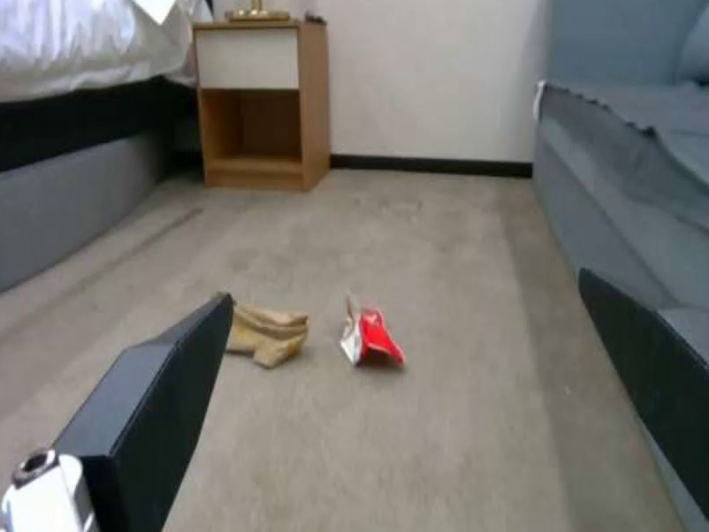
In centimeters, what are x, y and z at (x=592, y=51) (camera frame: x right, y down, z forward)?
(77.1, -52.0, 135.1)

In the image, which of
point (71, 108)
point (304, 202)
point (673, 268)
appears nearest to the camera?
point (673, 268)

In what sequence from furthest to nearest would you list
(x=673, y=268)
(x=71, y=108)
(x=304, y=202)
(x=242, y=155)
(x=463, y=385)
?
(x=242, y=155) > (x=304, y=202) > (x=71, y=108) > (x=463, y=385) > (x=673, y=268)

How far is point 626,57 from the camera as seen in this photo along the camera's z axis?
132.2 cm

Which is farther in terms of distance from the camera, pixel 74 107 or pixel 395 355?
pixel 74 107

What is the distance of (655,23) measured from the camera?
128.0cm

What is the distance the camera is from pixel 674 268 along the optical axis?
44.9 cm

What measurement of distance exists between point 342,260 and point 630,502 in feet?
2.330

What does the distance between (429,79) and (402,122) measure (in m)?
0.162

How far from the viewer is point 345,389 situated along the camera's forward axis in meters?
0.679

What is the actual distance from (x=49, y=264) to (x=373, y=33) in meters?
1.206

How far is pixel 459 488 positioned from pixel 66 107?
3.721ft

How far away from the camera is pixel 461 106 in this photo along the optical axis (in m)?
1.658

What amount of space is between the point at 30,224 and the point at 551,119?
1.266 m

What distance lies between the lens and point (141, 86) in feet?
4.448

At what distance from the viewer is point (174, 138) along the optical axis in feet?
6.127

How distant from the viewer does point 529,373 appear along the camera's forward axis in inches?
27.30

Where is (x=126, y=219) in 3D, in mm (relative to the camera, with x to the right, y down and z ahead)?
(-690, -107, 1344)

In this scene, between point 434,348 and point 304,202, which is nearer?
point 434,348

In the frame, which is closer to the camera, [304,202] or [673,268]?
[673,268]

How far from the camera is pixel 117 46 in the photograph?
1.177 meters

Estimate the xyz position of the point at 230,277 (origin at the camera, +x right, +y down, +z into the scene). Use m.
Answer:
(-0.281, 0.020, 1.003)

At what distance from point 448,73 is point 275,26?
2.176 feet
